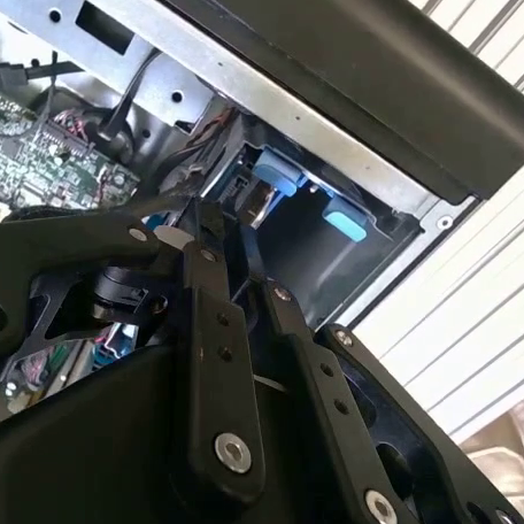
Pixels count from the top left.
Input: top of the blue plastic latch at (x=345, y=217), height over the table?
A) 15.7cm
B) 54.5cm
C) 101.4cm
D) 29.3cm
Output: A)
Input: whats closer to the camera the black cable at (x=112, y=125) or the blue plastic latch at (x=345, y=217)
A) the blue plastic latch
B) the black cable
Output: A)
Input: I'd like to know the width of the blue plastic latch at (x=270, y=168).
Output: 1.0cm.
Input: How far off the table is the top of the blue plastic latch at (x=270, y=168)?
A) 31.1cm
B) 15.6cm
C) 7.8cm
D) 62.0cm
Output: B)
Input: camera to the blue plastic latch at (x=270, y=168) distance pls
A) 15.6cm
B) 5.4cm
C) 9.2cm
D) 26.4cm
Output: A)
